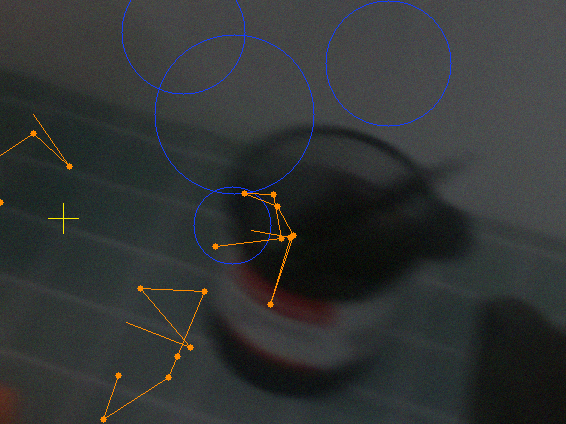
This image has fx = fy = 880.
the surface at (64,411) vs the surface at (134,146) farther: the surface at (134,146)
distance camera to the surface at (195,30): 52.1 cm
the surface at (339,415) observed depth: 42.8 cm
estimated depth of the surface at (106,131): 53.9 cm
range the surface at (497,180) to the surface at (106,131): 23.5 cm
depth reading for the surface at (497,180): 52.9 cm
